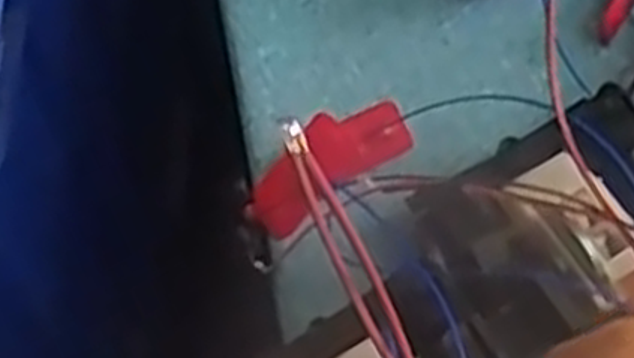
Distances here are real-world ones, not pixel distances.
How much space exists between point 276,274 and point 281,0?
98mm

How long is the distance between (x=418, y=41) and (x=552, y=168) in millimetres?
75

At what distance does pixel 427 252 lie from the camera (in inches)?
13.12

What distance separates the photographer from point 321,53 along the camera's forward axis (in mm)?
381

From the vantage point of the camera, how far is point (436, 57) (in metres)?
0.382

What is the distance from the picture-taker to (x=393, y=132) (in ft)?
1.173

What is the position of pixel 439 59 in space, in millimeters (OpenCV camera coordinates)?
(41, -40, 381)

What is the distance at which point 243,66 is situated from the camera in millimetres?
379

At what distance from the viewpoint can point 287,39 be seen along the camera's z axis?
15.10 inches

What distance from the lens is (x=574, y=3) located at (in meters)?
0.389

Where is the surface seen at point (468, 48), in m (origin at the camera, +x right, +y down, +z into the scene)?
(0.051, -0.044, 0.384)

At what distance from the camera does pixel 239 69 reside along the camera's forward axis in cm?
37.9

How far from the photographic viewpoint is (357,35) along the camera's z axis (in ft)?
1.264

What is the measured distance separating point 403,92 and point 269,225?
0.219ft

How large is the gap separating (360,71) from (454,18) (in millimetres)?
38

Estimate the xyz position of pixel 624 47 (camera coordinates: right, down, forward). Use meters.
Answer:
(0.104, -0.045, 0.387)
